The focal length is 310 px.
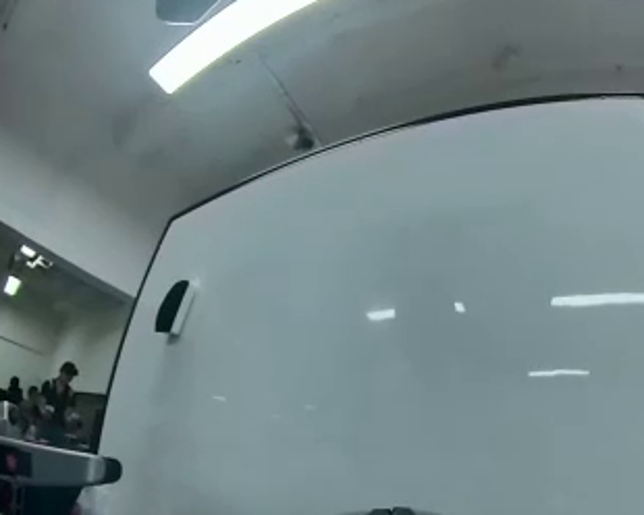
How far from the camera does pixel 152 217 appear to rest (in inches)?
122.79

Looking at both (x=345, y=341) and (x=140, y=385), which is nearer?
(x=345, y=341)

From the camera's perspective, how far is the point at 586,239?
318 mm

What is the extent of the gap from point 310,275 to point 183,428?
0.354m

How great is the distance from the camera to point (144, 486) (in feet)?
1.553

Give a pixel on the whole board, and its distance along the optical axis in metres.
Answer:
(493, 347), 0.309 metres

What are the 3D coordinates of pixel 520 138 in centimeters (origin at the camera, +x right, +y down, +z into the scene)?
(32.3, -22.6, 48.4)

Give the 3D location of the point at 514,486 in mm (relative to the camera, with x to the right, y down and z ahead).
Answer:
(183, 216, 209)

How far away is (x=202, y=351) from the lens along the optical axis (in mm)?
576

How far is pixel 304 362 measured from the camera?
44.2cm

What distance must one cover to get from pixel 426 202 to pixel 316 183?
271 mm

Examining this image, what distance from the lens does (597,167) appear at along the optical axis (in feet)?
1.221

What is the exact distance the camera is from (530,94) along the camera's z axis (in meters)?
1.914

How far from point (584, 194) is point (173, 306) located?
0.763 metres

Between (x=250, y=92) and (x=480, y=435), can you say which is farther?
(x=250, y=92)

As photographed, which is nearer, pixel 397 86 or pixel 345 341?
pixel 345 341

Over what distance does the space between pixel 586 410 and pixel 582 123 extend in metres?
0.490

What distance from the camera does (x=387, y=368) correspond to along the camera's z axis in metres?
0.370
